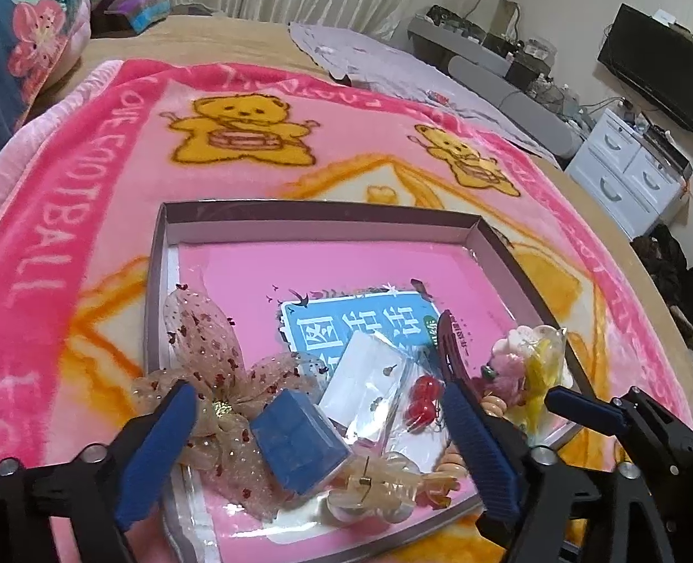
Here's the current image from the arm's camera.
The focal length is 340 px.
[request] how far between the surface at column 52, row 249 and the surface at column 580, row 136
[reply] 81 inches
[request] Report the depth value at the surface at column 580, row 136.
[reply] 55 inches
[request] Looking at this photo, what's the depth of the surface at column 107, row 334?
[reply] 7 inches
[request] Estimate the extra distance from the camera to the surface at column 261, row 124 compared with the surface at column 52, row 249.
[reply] 8 inches
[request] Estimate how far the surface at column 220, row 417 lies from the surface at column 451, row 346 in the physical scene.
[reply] 6 inches
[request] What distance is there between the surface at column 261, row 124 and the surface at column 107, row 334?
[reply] 13 inches
